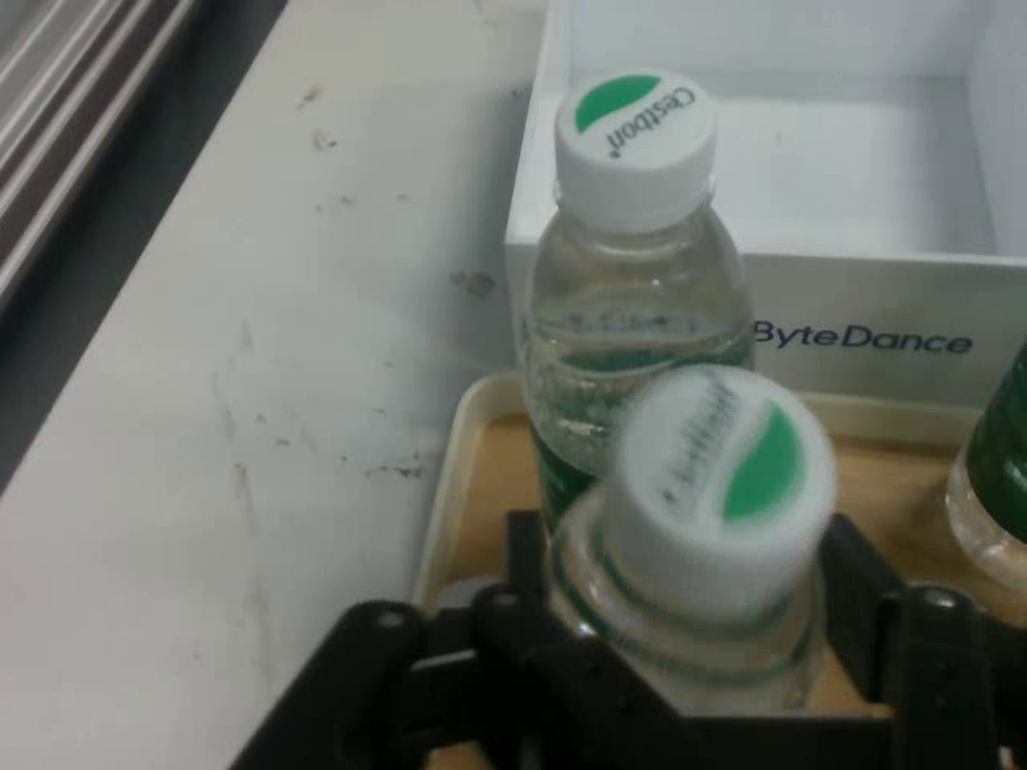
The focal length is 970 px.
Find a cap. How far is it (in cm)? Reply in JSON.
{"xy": [636, 132], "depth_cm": 18.8}
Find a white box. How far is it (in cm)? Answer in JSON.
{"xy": [872, 201], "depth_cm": 43.2}
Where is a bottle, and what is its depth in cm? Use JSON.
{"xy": [735, 472], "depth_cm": 14.4}
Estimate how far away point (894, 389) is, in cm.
35.9
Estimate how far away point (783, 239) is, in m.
0.423
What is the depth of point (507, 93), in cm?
49.6
